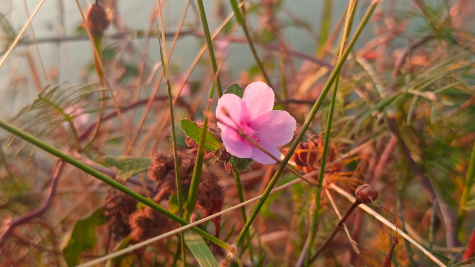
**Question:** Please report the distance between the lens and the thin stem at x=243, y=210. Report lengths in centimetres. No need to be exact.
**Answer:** Roughly 15 cm.

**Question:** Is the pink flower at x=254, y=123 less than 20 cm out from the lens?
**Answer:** yes

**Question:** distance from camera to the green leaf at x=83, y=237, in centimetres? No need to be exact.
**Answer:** Maybe 16 cm.

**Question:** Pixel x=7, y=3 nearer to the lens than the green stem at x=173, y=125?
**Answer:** no

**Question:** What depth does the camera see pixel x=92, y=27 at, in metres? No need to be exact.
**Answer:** Close to 0.16 m.

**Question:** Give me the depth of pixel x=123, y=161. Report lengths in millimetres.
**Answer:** Roughly 146 mm.

